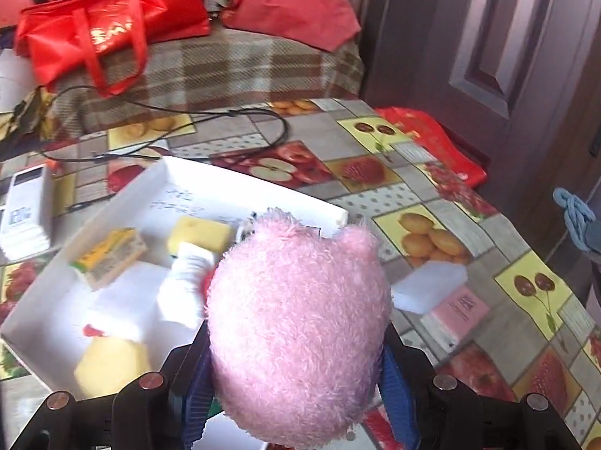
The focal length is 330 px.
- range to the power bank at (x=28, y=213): 30.0 centimeters
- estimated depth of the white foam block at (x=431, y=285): 31.8 centimeters
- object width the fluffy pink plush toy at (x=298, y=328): 5.3 centimeters
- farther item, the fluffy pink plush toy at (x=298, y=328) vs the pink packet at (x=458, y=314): the pink packet
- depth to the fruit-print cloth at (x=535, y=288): 37.3 centimeters
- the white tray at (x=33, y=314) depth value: 23.7 centimeters
